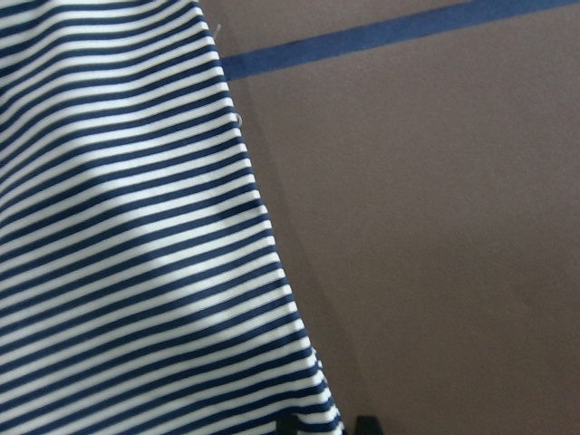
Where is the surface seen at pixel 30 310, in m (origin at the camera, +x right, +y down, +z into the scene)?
(-0.093, 0.034, 0.149)

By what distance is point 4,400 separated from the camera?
143mm

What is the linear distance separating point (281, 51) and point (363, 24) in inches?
1.36

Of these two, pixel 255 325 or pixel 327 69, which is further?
pixel 327 69

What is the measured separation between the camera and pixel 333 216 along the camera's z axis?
16.0 cm

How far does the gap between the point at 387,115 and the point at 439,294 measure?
7.1 cm

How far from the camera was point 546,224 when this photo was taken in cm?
15.5

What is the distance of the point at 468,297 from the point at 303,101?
0.319 feet

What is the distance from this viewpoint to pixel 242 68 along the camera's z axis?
169 millimetres

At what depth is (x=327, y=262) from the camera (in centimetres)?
15.9

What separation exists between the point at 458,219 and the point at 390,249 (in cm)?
2.8

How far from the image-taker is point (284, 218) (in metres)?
0.161

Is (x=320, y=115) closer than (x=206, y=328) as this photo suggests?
No

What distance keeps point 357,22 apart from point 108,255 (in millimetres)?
131

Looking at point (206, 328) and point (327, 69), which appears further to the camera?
point (327, 69)

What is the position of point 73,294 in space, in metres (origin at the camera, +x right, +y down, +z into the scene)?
(-0.077, 0.028, 0.149)

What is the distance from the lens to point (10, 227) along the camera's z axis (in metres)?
0.153

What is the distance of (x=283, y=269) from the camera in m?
0.159

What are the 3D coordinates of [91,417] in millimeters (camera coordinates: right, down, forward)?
(-68, 69, 143)

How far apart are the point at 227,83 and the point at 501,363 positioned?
148mm

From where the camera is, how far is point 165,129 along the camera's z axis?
0.161 meters
